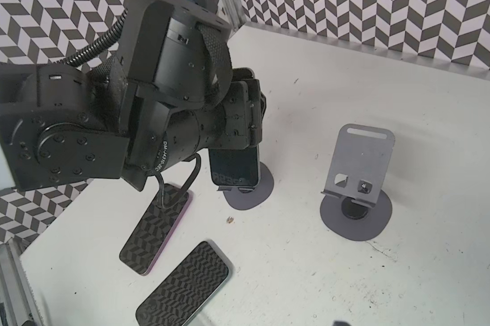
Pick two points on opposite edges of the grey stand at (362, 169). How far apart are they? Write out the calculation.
Physical size: about 14.0 cm
Opposite edges: (350, 240), (371, 126)
Size in the image = sqrt((371 - 350)^2 + (240 - 126)^2) = 116 px
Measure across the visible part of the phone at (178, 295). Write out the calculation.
Physical size: about 6.6 cm
Opposite edges: (164, 281), (196, 312)
Size in the image = sqrt((196 - 164)^2 + (312 - 281)^2) = 45 px
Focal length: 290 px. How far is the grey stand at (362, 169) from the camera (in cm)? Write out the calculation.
Distance = focal length * physical size / size in the image = 290 * 14.0 / 116 = 35.0 cm
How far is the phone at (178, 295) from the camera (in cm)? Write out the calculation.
Distance = focal length * physical size / size in the image = 290 * 6.6 / 45 = 42.5 cm
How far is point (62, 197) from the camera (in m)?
0.697
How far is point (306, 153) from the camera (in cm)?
47.7
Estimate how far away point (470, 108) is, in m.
0.407
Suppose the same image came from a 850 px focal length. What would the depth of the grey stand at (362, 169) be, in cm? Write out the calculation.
Distance = focal length * physical size / size in the image = 850 * 14.0 / 116 = 102.6 cm
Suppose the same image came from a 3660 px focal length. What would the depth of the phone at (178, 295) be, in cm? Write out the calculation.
Distance = focal length * physical size / size in the image = 3660 * 6.6 / 45 = 536.8 cm
